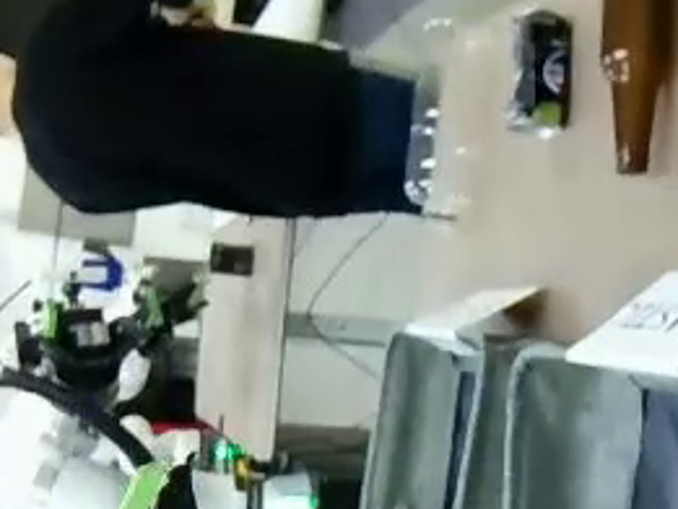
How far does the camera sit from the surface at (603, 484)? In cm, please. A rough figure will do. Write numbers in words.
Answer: Sixty-eight centimetres
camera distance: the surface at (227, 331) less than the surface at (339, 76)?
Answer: No
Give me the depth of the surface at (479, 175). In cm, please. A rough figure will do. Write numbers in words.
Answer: One hundred four centimetres
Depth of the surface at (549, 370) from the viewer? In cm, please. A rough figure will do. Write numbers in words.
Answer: Sixty-eight centimetres
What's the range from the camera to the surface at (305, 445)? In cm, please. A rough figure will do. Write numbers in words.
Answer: Two hundred forty centimetres
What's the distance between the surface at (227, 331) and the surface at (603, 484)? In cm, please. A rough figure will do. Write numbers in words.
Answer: One hundred eighty-eight centimetres
